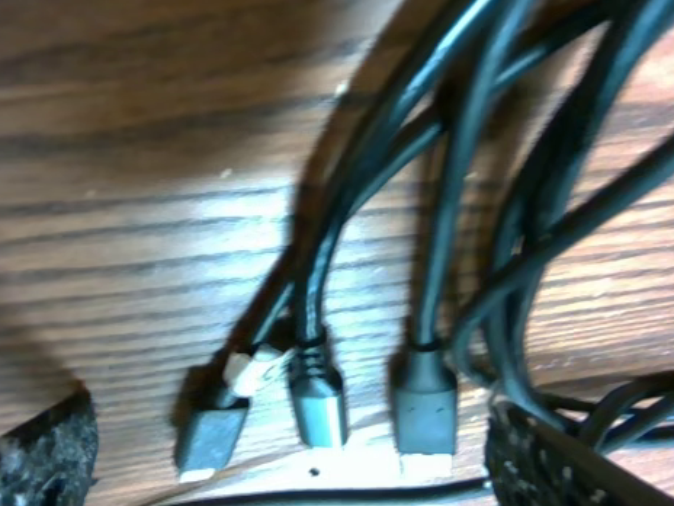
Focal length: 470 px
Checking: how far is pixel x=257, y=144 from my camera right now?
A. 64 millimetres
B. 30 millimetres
A.

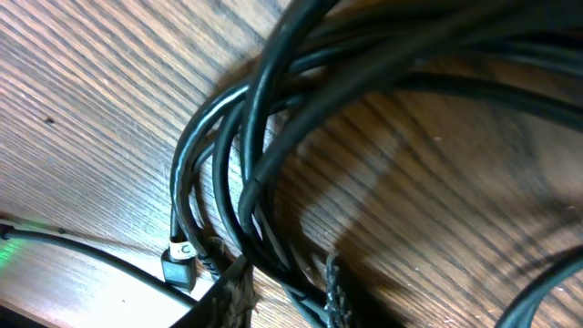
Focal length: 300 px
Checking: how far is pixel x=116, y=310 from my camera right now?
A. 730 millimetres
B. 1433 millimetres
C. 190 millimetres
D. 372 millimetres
C.

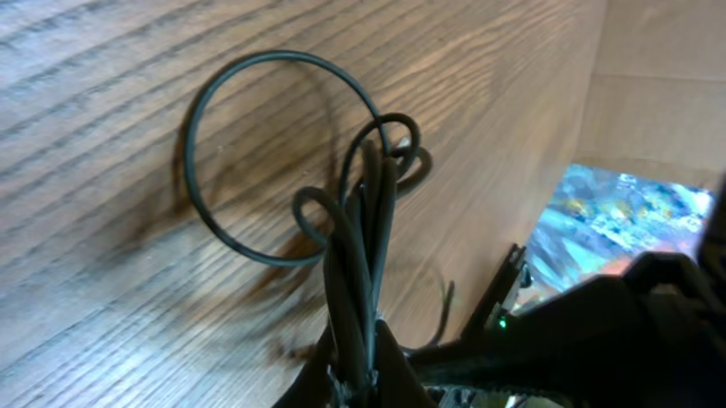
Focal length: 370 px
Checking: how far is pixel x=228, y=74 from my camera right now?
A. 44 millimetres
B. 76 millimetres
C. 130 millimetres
C.

